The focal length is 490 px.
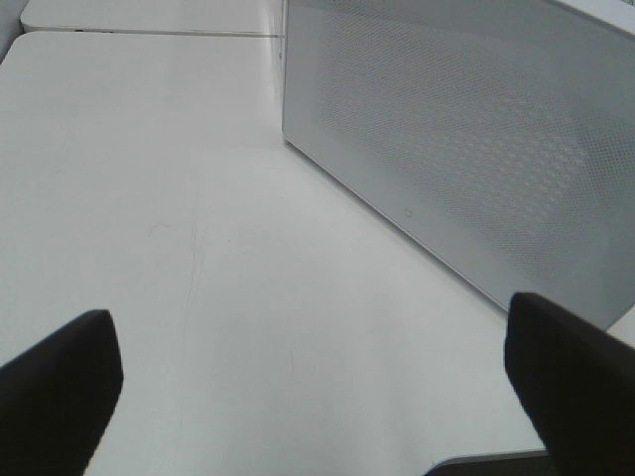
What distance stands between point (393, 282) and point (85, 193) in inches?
12.42

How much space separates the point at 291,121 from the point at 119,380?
0.43m

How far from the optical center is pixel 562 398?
0.10 m

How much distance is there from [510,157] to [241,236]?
252 millimetres

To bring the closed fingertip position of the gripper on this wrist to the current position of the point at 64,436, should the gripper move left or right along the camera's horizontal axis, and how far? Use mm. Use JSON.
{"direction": "left", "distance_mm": 49}

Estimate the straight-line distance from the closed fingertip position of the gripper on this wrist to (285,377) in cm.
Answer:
28.3

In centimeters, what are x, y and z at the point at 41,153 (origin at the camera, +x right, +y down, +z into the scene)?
(-29.2, -6.7, 52.5)

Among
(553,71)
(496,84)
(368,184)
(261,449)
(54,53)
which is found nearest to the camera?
(553,71)

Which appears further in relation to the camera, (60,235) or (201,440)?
(60,235)

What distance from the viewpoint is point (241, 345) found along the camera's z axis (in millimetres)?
401

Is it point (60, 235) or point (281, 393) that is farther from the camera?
point (60, 235)

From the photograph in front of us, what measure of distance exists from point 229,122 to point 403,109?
25.6cm

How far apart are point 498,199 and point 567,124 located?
84mm

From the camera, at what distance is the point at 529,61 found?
297 mm

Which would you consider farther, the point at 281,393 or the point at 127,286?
the point at 127,286

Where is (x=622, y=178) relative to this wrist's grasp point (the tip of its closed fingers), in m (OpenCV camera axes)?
(0.179, -0.053, 0.168)

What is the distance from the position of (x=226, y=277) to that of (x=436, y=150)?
0.21 metres

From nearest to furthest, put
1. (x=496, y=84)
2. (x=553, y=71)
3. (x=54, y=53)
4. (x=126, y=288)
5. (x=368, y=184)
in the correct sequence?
(x=553, y=71) → (x=496, y=84) → (x=126, y=288) → (x=368, y=184) → (x=54, y=53)

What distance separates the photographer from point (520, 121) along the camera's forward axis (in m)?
0.32

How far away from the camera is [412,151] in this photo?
41.2 cm

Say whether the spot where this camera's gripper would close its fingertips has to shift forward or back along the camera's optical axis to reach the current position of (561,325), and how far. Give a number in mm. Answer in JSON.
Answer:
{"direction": "back", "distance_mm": 21}

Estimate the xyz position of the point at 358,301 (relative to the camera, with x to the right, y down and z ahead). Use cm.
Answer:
(3.8, 7.6, 43.6)

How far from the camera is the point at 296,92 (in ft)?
1.62

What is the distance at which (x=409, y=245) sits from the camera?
483mm

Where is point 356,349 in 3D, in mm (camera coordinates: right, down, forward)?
(34, 110, 406)

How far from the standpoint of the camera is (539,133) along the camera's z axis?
1.036 ft

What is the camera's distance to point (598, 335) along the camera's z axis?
9.5cm
